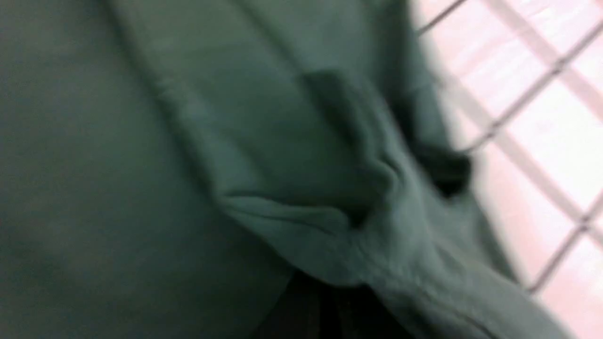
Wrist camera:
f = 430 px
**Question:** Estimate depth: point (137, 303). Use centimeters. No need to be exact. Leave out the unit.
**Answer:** 12

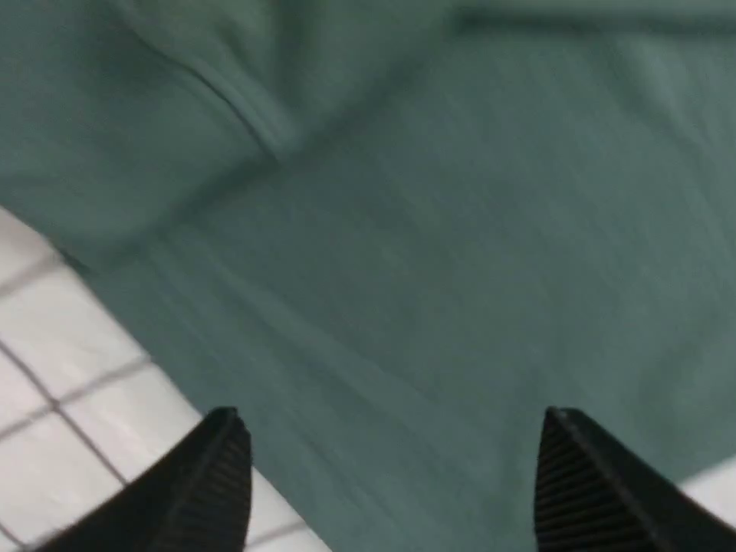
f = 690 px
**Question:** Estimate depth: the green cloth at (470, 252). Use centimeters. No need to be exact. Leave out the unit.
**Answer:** 19

